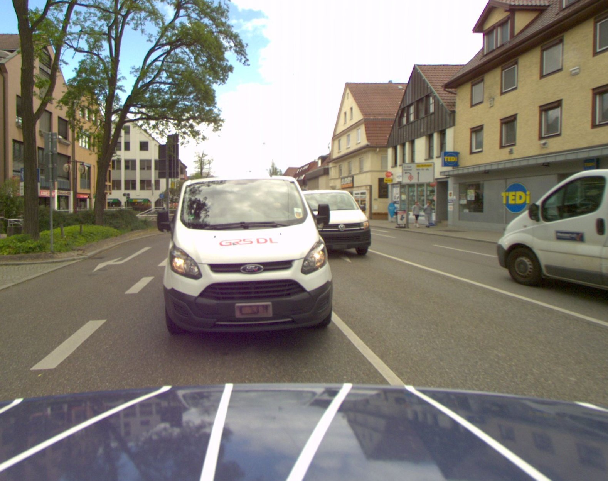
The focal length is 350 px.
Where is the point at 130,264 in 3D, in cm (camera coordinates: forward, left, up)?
(991, 533, -75)

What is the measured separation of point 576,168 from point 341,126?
99.5ft

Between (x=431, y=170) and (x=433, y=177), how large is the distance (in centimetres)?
47

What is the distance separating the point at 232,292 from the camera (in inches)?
134

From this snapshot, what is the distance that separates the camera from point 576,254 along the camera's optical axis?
20.3 ft

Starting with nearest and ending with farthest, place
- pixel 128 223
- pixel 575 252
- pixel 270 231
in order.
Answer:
1. pixel 270 231
2. pixel 575 252
3. pixel 128 223

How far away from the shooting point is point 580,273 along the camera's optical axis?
622cm

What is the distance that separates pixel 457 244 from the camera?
618 inches

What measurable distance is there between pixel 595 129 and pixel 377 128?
858 inches

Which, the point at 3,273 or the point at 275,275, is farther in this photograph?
the point at 3,273

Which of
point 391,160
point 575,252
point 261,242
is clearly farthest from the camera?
point 391,160

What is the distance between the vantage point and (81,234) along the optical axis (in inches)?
509

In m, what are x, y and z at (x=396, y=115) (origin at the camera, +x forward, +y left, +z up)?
(36.68, -8.56, 12.54)

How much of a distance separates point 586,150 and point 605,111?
146 centimetres

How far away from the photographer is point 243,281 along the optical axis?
342 cm

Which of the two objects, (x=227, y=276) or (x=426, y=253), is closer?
(x=227, y=276)

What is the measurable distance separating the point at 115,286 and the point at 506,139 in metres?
19.9

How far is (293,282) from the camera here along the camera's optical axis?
3580 mm

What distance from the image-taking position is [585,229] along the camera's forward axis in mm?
6076

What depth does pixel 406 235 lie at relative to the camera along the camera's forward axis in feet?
64.3

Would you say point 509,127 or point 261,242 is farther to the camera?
point 509,127

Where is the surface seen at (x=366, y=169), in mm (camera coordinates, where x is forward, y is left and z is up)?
(36900, -5700, 7243)

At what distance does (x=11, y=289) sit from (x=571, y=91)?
20.7 meters
